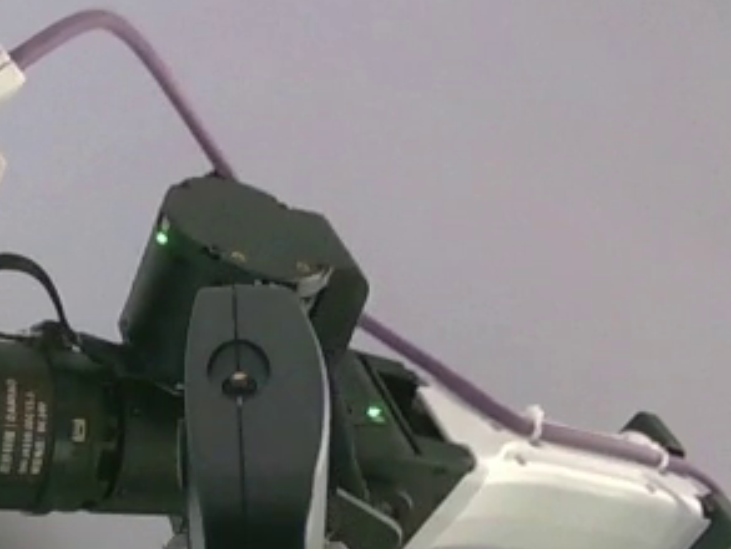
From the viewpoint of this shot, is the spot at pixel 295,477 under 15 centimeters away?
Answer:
yes
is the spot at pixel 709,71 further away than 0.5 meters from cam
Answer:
yes
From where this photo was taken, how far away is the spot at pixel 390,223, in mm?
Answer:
Maybe 824 millimeters.
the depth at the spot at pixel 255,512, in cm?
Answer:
It's 7.8 centimeters away.
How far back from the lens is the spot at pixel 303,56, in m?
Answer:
The spot at pixel 303,56 sits about 0.810 meters away.
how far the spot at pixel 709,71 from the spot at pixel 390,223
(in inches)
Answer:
Roughly 11.5 inches.
